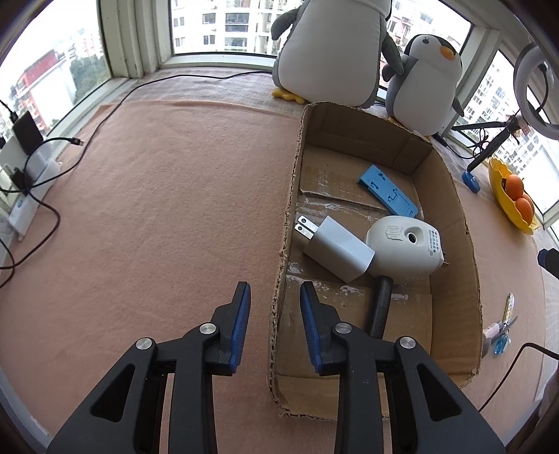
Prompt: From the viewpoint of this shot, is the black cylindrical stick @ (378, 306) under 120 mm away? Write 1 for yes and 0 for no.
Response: 0

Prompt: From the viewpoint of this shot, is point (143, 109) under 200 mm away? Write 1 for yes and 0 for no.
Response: 0

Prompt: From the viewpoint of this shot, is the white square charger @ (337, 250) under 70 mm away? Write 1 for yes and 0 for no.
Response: 0

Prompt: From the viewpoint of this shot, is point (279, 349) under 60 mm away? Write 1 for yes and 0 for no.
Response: 0

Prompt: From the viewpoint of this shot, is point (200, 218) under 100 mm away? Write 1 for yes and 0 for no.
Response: 0

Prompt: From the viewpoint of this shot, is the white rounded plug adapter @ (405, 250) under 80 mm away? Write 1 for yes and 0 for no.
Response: 0

